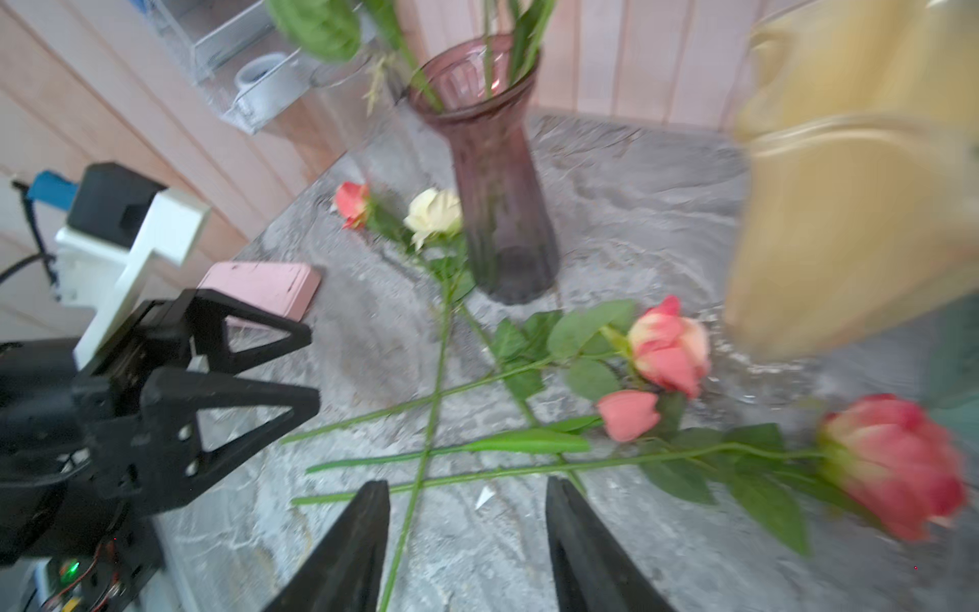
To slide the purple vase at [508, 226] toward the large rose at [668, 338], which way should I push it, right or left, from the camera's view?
Right
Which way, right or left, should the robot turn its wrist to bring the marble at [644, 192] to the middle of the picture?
Right
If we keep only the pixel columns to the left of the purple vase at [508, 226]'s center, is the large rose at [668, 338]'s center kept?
No
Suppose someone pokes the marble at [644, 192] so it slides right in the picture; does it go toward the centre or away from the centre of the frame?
Away from the centre
